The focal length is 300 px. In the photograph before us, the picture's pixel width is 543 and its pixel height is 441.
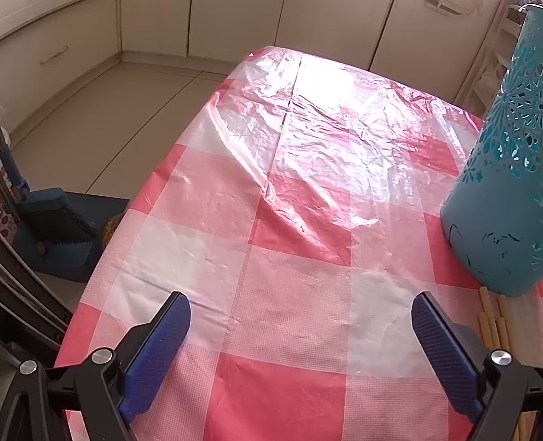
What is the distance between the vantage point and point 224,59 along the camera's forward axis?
108.2 cm

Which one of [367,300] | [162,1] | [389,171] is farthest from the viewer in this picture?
[162,1]

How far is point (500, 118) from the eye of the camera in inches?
4.76

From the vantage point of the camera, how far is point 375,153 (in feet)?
0.715

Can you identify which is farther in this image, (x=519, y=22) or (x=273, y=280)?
(x=519, y=22)

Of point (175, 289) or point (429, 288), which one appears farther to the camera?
point (429, 288)

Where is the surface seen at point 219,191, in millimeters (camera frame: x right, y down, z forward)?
(-30, -16, 167)

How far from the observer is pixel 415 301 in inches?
4.20

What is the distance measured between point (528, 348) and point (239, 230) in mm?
199

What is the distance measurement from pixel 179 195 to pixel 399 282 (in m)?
0.130

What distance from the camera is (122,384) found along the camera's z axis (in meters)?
0.065

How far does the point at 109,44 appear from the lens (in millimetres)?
1006

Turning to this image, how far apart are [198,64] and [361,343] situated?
4.195 ft

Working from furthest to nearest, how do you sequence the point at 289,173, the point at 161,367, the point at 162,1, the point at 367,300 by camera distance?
the point at 162,1
the point at 289,173
the point at 367,300
the point at 161,367

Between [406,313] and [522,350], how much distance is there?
3.73 inches

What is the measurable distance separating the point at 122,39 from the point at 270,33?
70.3 cm

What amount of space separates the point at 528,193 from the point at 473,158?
0.170ft

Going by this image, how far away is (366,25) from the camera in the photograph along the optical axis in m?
0.832

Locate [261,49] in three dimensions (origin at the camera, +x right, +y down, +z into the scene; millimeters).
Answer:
(-16, -205, 315)

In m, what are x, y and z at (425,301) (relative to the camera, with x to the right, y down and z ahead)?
(0.057, 0.031, 0.098)

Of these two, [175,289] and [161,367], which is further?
[175,289]

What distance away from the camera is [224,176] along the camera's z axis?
0.572ft

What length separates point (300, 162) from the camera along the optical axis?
194 mm
